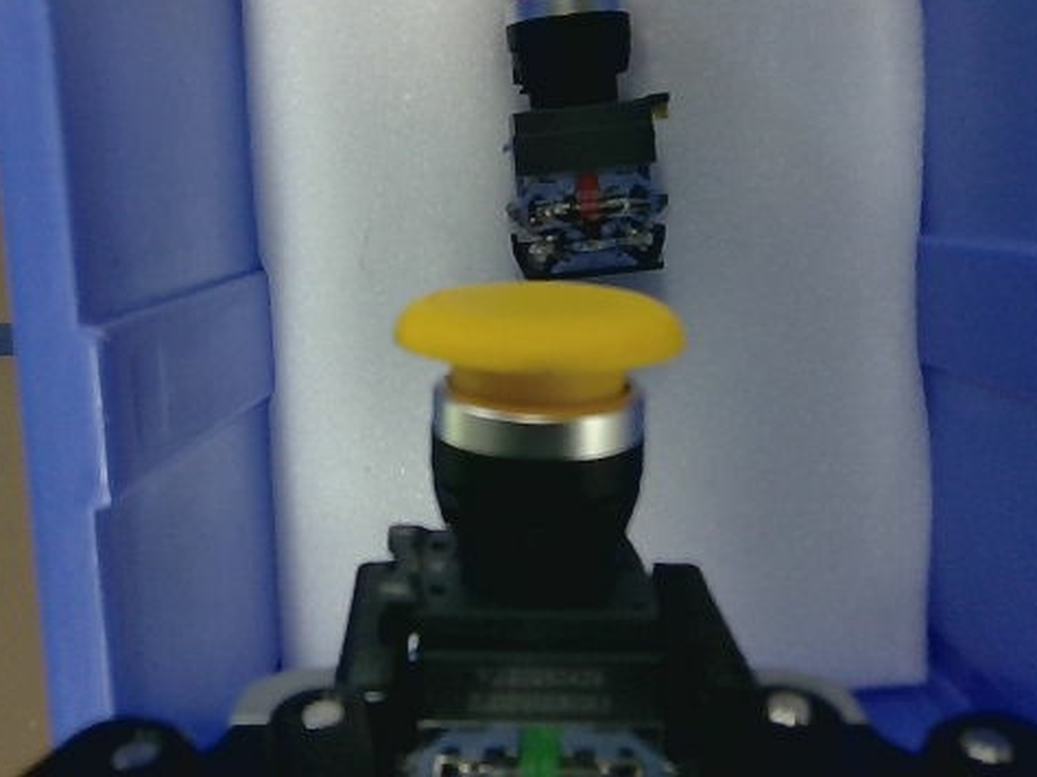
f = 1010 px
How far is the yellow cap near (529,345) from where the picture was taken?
About 0.142 m.
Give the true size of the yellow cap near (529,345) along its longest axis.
About 0.042 m.
